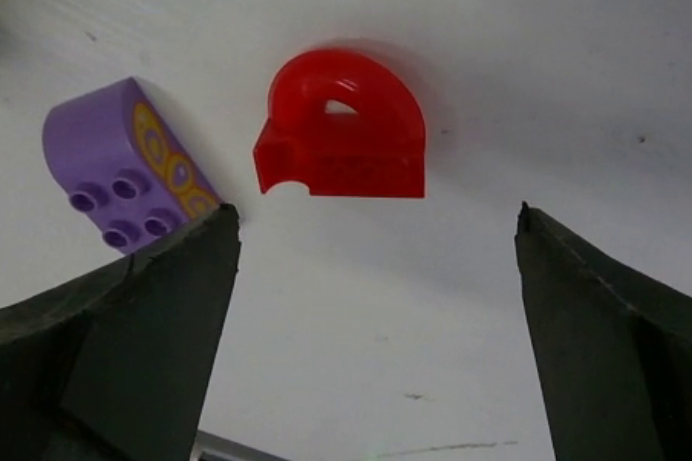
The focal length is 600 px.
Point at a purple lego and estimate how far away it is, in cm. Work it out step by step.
Pixel: (124, 167)
Edges: (70, 204), (171, 132)
Size in the image = √((171 − 70)² + (204 − 132)²) = 124 px
Real size ≈ 3.7 cm
Depth = focal length × real size ÷ size in the image = 600 × 3.7 ÷ 124 = 17.9 cm
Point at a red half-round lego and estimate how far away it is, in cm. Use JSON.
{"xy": [343, 126], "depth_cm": 17.2}
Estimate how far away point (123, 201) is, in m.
0.182
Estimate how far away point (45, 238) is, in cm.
22.5
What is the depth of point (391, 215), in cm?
20.3
